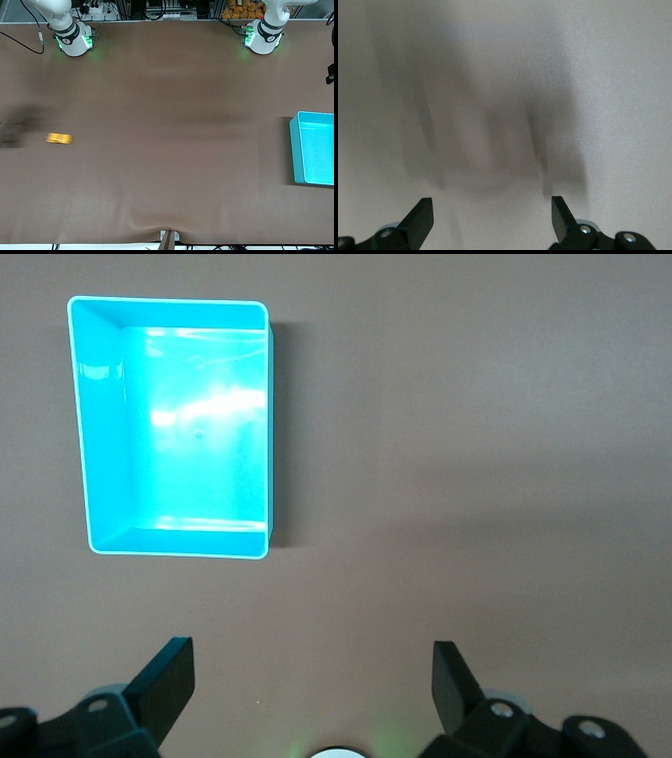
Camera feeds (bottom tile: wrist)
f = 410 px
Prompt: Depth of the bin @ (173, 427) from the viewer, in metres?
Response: 0.607

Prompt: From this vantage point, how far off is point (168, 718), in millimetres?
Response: 132

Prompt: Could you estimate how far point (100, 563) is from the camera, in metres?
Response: 0.648

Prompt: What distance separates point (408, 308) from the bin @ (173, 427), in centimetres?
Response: 38.4

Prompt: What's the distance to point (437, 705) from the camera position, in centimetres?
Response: 14.4

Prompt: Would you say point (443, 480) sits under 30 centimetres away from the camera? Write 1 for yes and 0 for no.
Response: 0

